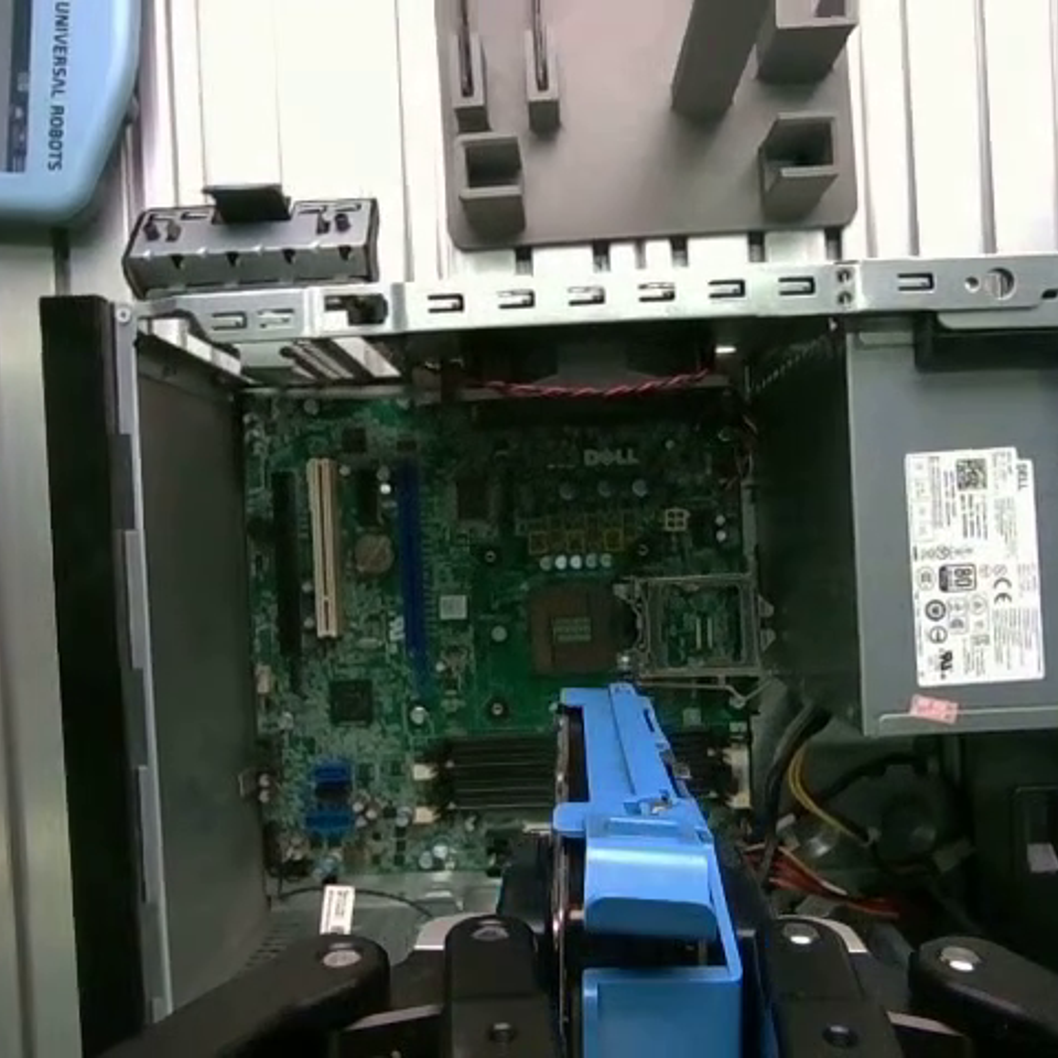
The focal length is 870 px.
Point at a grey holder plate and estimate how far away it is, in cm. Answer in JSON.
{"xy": [627, 170], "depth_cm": 43.7}
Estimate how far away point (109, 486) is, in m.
0.27
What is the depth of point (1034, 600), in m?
0.29
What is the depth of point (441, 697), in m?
0.43
